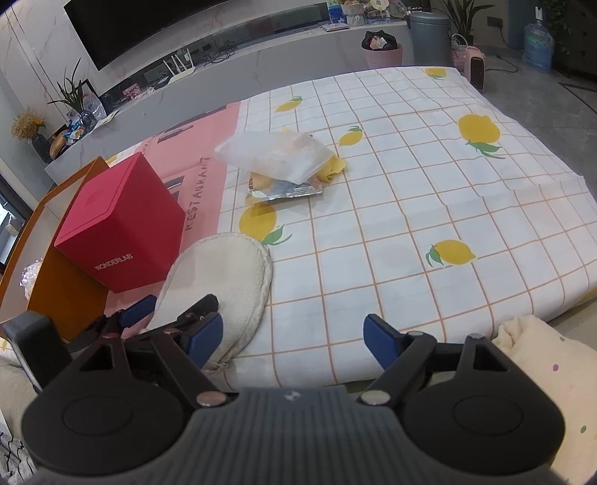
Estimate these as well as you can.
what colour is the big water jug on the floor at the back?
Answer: blue
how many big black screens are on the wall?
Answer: just one
How far away from the viewer does the orange open box at (67, 291) sit? (in centimeters)
Answer: 26.4
Which one is more distant from the lens: the red box at (119, 224) or the lemon-print sheet at (448, 187)?
Answer: lemon-print sheet
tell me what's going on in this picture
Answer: a gripper is held over a table with a checked, fruit-patterned cover, with boxes, a round-edged pad and some packaging on it, in a room with a screen on the wall.
Which of the pink mat at (209, 131) and the point at (327, 249) is at the front, depth-wise?
Answer: point at (327, 249)
